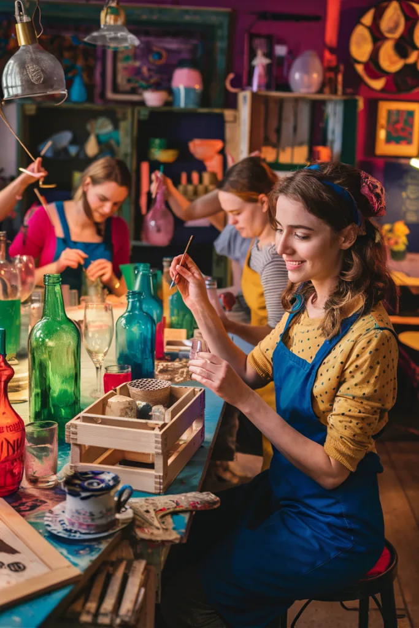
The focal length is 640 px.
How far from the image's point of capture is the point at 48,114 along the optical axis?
5.18 m

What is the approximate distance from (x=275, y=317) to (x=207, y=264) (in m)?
3.05

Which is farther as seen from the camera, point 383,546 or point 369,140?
point 369,140

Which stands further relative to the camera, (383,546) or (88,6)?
(88,6)

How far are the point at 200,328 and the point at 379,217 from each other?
1.92ft

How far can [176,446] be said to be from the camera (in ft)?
4.51

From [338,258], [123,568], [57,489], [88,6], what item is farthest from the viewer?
[88,6]

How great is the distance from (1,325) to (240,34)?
155 inches

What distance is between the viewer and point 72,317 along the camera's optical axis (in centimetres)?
237

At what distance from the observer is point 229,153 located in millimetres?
5074

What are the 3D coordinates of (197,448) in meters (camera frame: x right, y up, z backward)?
(-0.03, -0.31, -1.45)

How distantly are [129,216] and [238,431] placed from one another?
214 centimetres

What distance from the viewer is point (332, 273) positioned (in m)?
1.53

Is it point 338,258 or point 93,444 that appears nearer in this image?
point 93,444

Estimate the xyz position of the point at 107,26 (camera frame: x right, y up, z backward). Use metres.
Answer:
(-0.50, 1.41, -3.11)

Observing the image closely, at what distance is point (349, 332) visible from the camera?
4.66 ft

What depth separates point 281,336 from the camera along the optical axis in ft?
5.47

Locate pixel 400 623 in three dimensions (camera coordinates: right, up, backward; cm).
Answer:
(67, -108, -221)

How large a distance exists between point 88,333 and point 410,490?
2.26m

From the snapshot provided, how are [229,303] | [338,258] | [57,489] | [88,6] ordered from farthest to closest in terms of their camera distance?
[88,6]
[229,303]
[338,258]
[57,489]

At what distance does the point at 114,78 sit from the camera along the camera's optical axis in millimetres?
5027

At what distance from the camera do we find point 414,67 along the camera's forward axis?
200 inches

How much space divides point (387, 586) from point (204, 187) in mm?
4032
